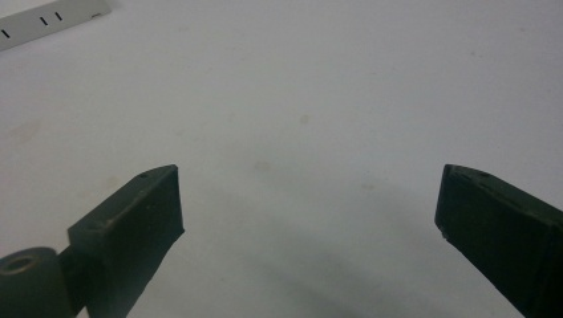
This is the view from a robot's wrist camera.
Query: Can you tell me whether the spot at pixel (446,20) or the spot at pixel (332,101) is closer to the camera?
Result: the spot at pixel (332,101)
Query: Along the viewing direction, how far away is the spot at pixel (525,244), in metres?
Result: about 0.064m
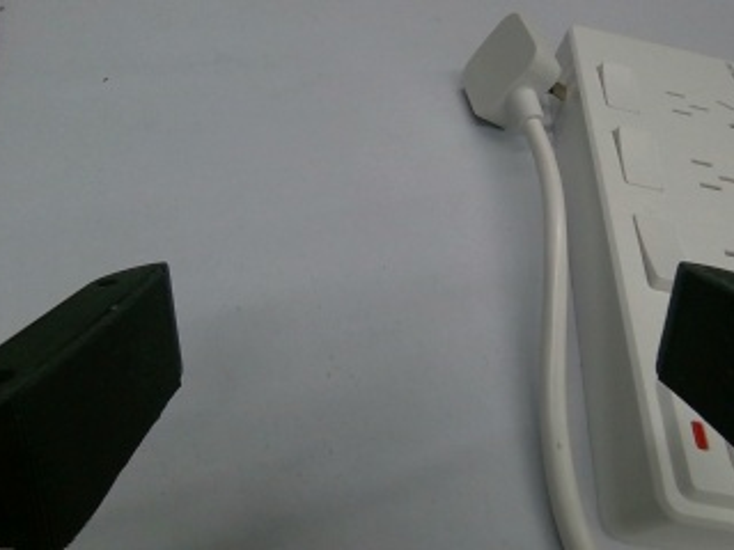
Query: Can you tell me whether the spot at pixel (524,425) or the spot at pixel (730,315) is closer to the camera?
Result: the spot at pixel (730,315)
Query: Along the viewing direction, how far away is the spot at pixel (136,239), in metres?
Result: about 0.158m
